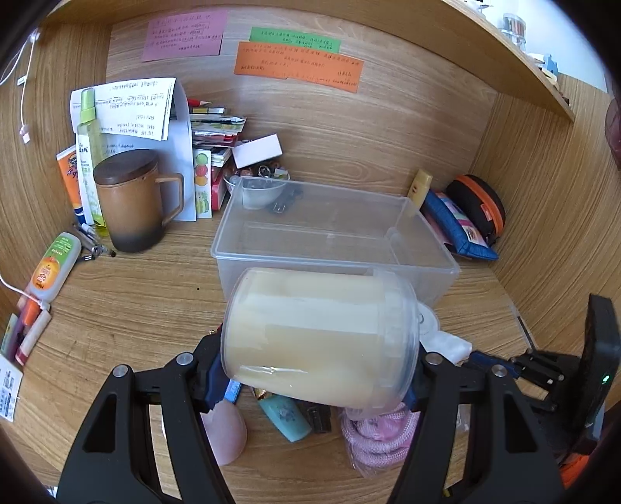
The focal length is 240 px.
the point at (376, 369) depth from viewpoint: 65 mm
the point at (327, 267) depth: 205 mm
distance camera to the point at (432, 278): 230 mm
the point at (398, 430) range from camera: 141 mm
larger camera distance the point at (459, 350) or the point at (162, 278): The point at (162, 278)
